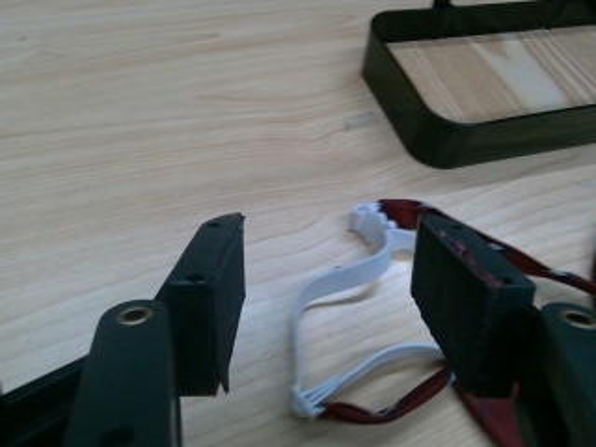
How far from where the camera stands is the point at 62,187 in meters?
0.178

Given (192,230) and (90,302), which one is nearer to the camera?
(90,302)

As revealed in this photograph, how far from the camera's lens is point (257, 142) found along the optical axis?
205mm

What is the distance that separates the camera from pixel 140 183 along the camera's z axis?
0.601 ft

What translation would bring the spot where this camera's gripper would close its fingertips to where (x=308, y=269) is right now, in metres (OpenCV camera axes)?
(-0.004, 0.012, 0.055)

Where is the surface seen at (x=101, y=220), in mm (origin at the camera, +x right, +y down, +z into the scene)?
(-84, -1, 170)

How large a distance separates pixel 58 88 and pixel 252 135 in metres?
0.109

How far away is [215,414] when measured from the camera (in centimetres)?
13.3

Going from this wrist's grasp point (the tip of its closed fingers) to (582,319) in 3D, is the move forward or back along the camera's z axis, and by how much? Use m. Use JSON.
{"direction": "back", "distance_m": 0.046}

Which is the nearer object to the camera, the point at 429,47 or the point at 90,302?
the point at 90,302

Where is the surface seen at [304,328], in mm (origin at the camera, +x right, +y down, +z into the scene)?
(2, 40, 153)

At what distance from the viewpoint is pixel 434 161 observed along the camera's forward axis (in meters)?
0.203

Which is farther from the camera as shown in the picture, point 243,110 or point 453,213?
point 243,110

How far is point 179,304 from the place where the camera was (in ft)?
0.239

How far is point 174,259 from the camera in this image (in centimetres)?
16.4

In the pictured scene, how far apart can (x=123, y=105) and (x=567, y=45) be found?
0.282 meters

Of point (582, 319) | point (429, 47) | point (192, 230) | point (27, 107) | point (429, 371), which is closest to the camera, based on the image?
point (582, 319)

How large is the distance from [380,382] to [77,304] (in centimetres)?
11.6

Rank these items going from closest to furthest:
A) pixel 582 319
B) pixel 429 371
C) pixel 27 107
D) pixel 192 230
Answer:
pixel 582 319 → pixel 429 371 → pixel 192 230 → pixel 27 107

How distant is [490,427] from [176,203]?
0.149 meters

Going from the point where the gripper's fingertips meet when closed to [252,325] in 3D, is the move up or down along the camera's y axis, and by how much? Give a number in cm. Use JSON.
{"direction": "down", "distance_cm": 3.2}

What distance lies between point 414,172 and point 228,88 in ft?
0.367

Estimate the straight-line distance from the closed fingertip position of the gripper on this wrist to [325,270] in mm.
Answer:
57

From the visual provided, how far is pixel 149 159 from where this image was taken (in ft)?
0.628

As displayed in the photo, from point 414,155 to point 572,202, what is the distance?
82 mm

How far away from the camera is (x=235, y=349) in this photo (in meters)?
0.146

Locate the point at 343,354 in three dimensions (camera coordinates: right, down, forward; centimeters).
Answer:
(1.7, 4.8, 14.9)
